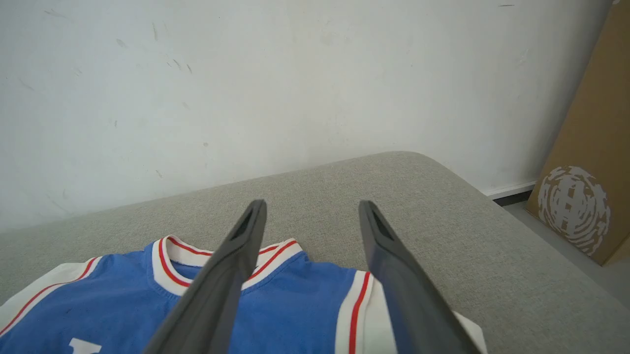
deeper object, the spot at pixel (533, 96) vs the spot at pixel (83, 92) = The spot at pixel (533, 96).
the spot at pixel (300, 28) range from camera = 43.3 cm.
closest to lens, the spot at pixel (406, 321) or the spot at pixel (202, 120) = The spot at pixel (406, 321).
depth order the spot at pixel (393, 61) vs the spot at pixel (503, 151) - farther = The spot at pixel (503, 151).
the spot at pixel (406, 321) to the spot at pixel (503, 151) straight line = 78.5 cm.
